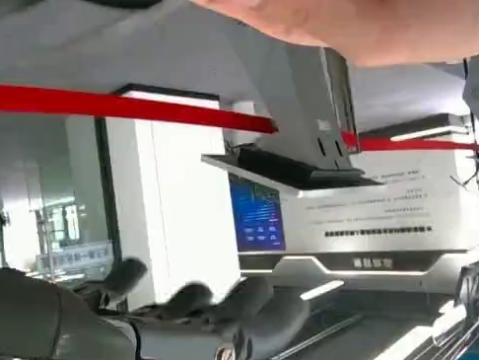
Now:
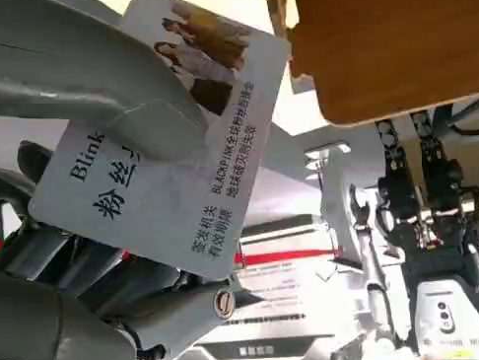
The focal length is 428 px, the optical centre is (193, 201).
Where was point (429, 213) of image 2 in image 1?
out of view
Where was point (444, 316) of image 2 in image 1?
out of view
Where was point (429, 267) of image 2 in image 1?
out of view
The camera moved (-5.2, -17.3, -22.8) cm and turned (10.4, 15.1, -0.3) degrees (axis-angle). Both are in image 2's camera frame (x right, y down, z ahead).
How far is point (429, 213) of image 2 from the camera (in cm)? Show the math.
In image 1: out of view, so can't triangulate
Depth by eye ≈ 187.7 cm
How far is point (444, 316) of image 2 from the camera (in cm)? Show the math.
In image 1: out of view, so can't triangulate
Depth by eye ≈ 170.8 cm
